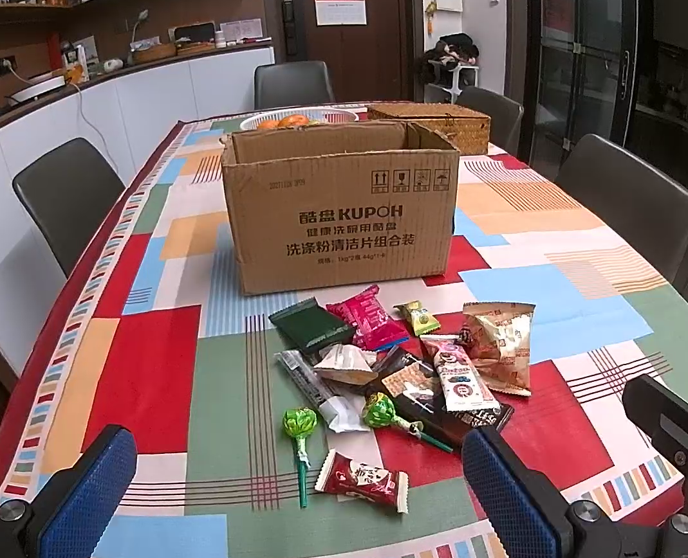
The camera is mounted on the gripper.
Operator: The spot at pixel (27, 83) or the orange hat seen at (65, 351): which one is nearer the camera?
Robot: I can't spot any orange hat.
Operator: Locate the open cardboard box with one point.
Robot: (340, 216)
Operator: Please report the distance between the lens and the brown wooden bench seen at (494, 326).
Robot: The camera can't see the brown wooden bench from here.
